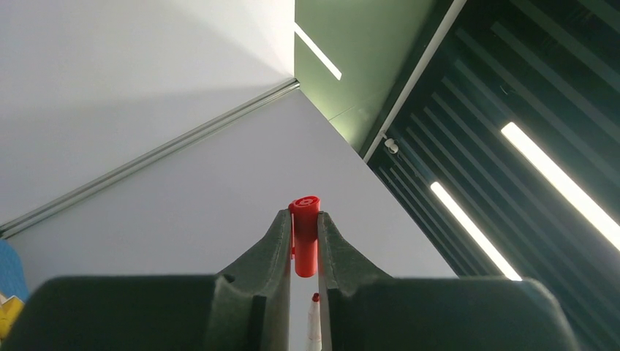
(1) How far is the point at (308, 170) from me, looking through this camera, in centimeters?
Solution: 100.0 cm.
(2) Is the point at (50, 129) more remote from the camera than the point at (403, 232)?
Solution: No.
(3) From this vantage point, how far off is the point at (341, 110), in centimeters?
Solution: 244.2 cm.
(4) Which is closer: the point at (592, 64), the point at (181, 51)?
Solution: The point at (181, 51).
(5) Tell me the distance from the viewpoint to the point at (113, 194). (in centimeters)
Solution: 90.4 cm.
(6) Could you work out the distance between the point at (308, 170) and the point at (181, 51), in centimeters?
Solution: 48.3 cm.
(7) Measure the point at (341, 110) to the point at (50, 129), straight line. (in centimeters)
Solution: 198.4 cm.
